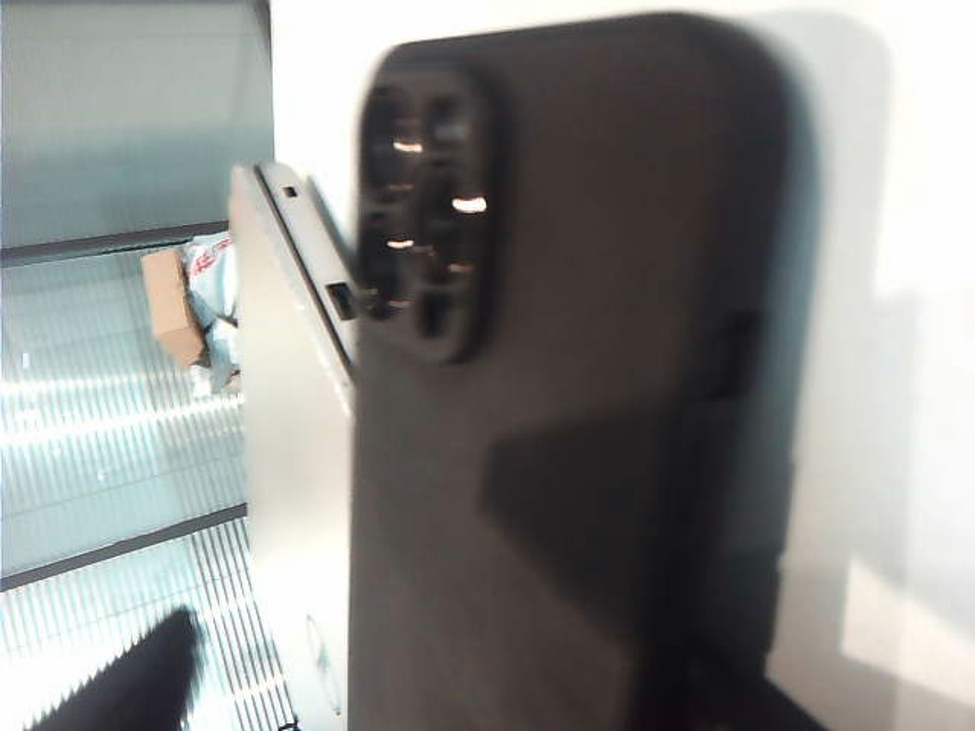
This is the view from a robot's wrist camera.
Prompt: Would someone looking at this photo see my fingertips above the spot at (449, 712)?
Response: yes

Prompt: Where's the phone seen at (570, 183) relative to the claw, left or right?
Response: right

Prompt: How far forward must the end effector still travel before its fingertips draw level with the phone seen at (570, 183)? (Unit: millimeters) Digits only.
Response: 16

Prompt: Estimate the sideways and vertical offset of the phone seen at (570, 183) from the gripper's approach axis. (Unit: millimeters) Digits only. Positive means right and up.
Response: 17, 58

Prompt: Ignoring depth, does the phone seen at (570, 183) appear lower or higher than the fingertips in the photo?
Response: higher

